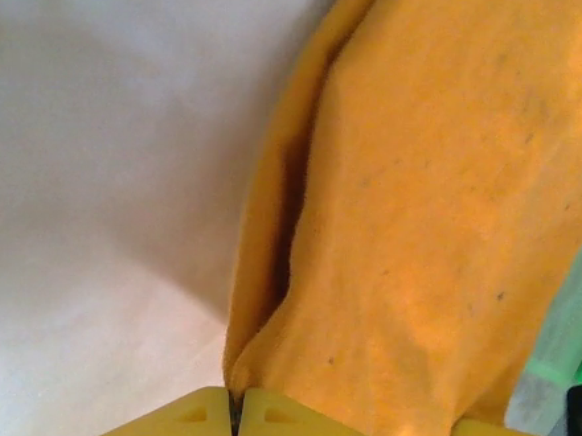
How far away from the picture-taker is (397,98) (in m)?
0.142

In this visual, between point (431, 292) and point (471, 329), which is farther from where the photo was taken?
point (471, 329)

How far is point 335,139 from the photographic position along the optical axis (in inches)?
4.89

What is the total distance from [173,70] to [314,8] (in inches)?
1.45

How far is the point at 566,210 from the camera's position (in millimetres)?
256

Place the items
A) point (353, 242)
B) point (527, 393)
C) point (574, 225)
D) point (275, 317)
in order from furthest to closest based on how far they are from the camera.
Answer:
1. point (527, 393)
2. point (574, 225)
3. point (353, 242)
4. point (275, 317)

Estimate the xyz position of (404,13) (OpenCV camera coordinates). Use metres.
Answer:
(0.027, -0.049, 0.130)

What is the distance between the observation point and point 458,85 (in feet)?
0.525

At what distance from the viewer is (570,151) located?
230mm

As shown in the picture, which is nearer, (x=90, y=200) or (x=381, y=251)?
(x=90, y=200)

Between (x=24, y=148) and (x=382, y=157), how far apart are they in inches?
3.71

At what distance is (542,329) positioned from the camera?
15.33 inches

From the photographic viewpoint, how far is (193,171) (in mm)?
111

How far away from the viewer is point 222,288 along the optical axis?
132 mm

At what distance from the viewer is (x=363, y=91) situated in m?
0.130

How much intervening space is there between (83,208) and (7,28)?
3.4 centimetres

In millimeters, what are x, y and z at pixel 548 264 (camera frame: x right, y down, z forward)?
(121, 22, 261)

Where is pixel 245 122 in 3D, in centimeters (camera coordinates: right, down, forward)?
(-1.0, -2.1, 11.5)

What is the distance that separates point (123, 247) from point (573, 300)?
1.315 ft

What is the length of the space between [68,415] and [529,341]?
221mm

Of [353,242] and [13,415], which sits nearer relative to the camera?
[13,415]

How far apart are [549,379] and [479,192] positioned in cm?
37.0

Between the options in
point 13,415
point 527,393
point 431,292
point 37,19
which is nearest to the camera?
point 37,19
